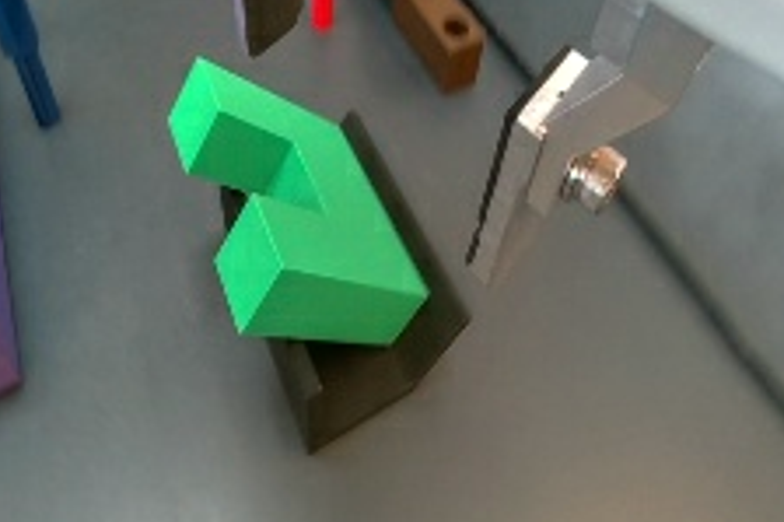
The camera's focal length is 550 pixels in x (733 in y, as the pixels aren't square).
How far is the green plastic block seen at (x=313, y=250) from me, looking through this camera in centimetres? 22.3
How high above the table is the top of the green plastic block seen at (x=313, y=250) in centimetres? 9.3
